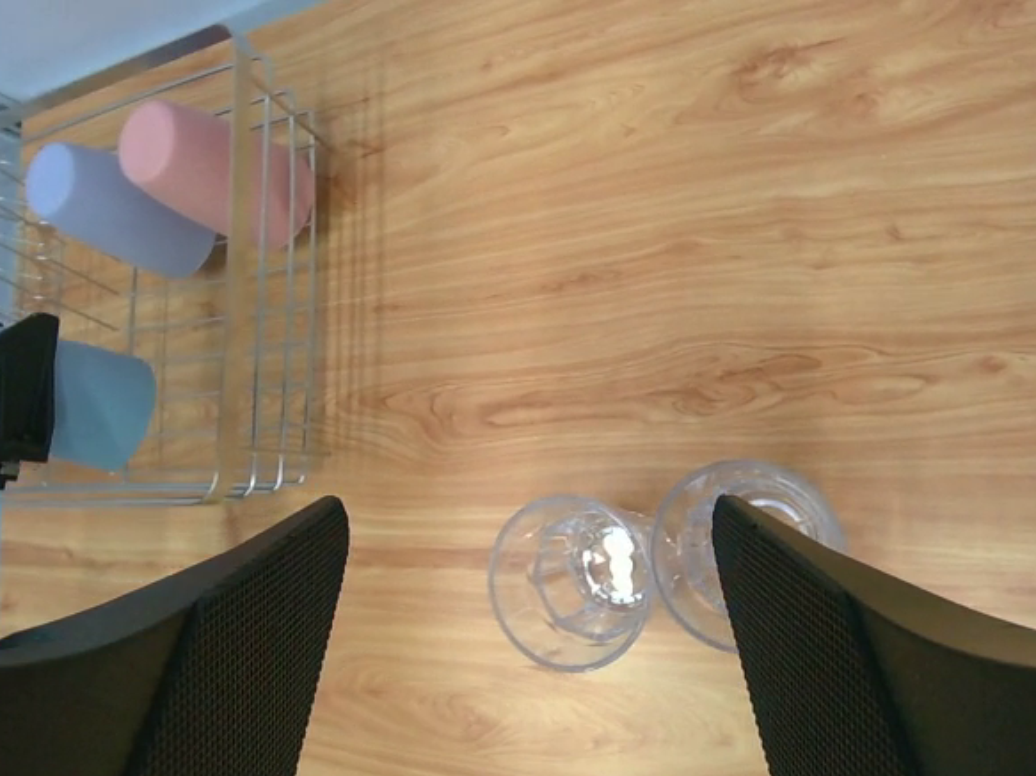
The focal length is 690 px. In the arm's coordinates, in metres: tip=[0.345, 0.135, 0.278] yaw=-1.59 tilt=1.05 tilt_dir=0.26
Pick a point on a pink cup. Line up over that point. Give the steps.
Pink cup: pixel (173, 142)
Spot straight below the gripper: (731, 510)
Gap right in the image ≈ -0.293 m
Gap up in the image ≈ 0.216 m
Image right, in the arm's axes = (cos(yaw), sin(yaw)) = (cos(-1.59), sin(-1.59)) = (-0.019, -1.000)
Image up, in the arm's axes = (-sin(yaw), cos(yaw)) = (1.000, -0.019)
Move = gap right × image right + gap up × image up = -0.293 × (-0.019, -1.000) + 0.216 × (1.000, -0.019) = (0.222, 0.289) m
Goal = tip + move = (0.345, 0.135) + (0.222, 0.289) = (0.567, 0.424) m
Distance to move = √(0.222² + 0.289²) = 0.364 m
Already lined up (within 0.02 m)? 0.364 ≥ 0.02, so no
